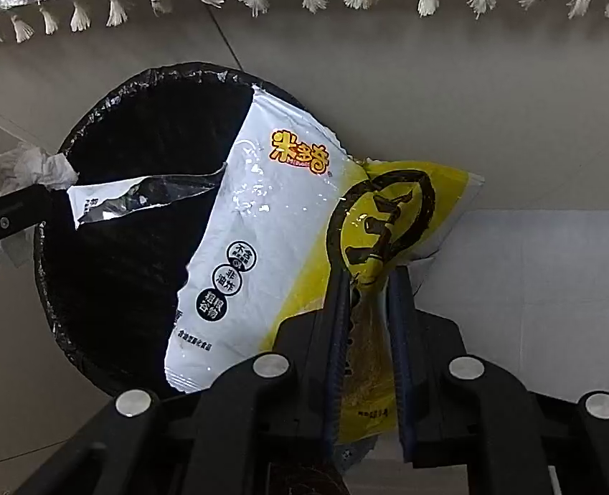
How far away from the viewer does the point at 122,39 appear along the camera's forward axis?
30.4cm

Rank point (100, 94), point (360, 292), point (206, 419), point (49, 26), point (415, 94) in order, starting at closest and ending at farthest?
point (206, 419) → point (360, 292) → point (49, 26) → point (415, 94) → point (100, 94)

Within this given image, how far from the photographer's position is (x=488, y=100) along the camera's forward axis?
34.8 cm

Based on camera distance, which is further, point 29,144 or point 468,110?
point 29,144

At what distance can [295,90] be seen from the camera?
0.371 m

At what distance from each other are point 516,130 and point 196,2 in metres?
0.337

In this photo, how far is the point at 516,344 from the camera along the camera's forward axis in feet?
2.784

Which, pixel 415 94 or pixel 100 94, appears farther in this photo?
pixel 100 94

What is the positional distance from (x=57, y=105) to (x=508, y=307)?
883mm

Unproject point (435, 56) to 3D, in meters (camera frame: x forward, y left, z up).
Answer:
(0.290, -0.093, 0.138)

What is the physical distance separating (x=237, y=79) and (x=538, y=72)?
240 millimetres

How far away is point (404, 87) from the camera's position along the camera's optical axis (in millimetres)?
346

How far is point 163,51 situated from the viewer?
12.66 inches

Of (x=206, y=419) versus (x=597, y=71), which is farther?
(x=597, y=71)

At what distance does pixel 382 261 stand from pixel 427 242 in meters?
0.014

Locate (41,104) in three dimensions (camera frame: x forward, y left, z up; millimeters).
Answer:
(441, 322, 152)

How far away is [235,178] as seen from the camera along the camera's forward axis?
148 millimetres

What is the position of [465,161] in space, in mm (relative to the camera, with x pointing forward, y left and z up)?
(518, -201, 105)

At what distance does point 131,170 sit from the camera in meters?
0.424

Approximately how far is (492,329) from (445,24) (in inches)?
29.78

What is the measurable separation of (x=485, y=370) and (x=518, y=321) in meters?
0.891

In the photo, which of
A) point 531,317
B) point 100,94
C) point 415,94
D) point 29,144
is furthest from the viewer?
point 531,317

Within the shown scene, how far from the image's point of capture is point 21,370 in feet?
2.021
